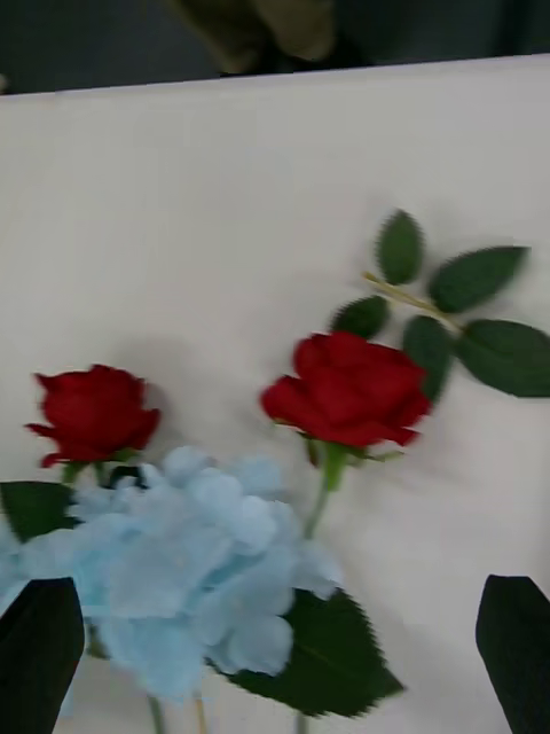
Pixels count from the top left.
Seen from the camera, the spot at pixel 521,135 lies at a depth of 27.5 cm.
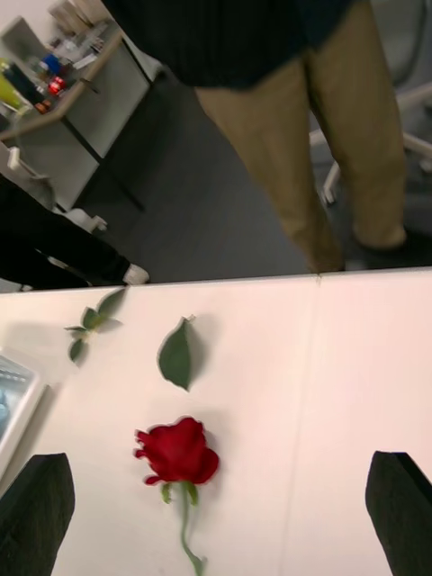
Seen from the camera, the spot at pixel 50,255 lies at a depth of 149.3 cm.
